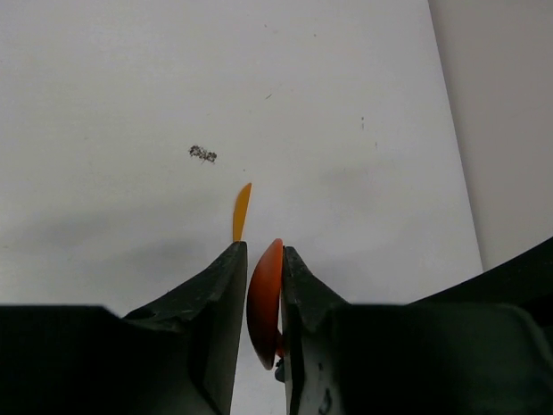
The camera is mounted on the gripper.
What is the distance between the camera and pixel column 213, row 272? 4.3 inches
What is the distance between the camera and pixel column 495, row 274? 4.9 inches
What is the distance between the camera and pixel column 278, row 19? 16.9 inches
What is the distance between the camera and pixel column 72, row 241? 10.5 inches
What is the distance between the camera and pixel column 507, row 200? 25.5 inches
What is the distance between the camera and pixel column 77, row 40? 11.3 inches
